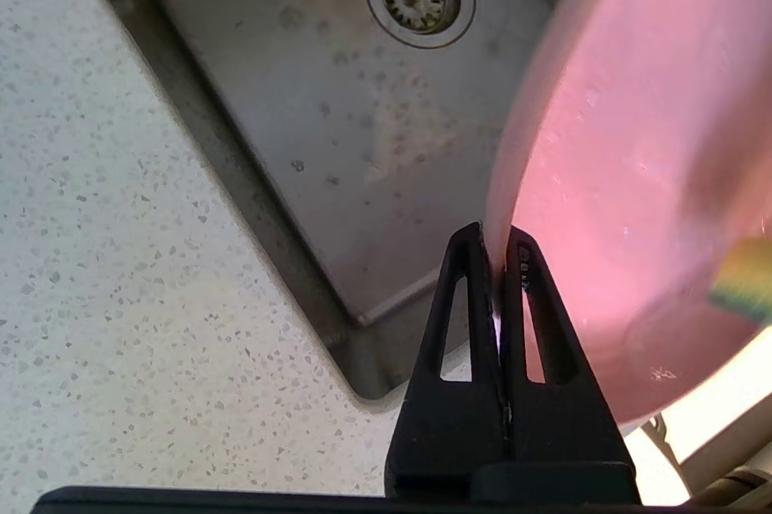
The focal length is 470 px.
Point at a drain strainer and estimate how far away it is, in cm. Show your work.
Position in the image: (425, 21)
Edge pixels: (378, 22), (470, 22)
Size in the image = 470 − 378 = 92 px
Physical size ≈ 10.3 cm
Distance from the camera = focal length × physical size / size in the image = 470 × 10.3 / 92 = 52.6 cm
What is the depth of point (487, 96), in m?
0.520
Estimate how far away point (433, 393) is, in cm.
8.0
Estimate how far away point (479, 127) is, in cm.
51.4
